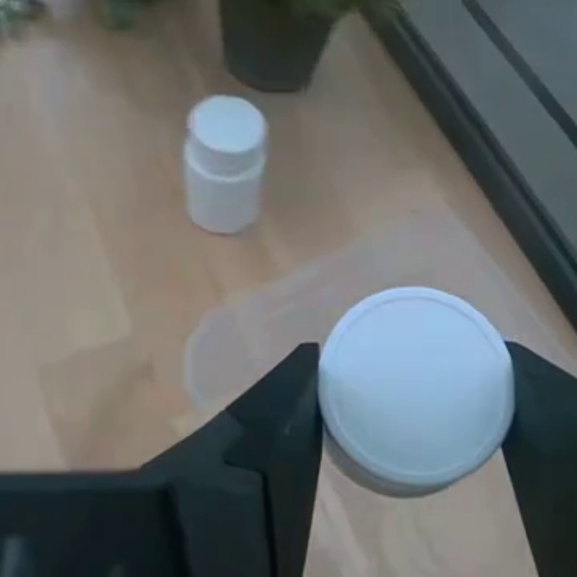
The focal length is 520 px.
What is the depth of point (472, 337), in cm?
9.8
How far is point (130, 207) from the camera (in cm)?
29.4
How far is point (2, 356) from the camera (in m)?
0.244
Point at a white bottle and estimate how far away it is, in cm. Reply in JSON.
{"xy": [226, 135], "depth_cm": 24.6}
